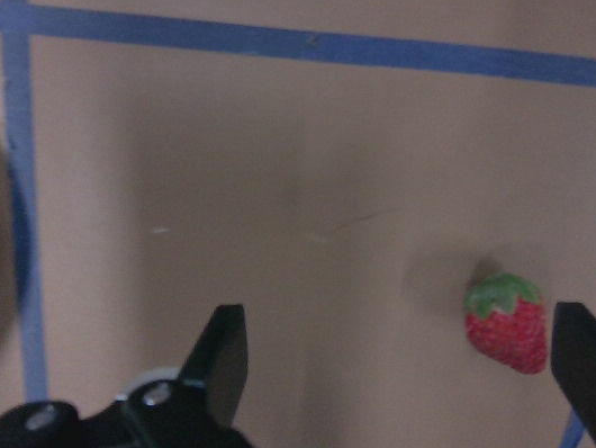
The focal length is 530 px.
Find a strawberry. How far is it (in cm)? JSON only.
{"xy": [504, 306], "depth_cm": 18.8}
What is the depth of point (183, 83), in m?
0.18
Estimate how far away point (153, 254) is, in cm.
20.2
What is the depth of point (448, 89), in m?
0.19
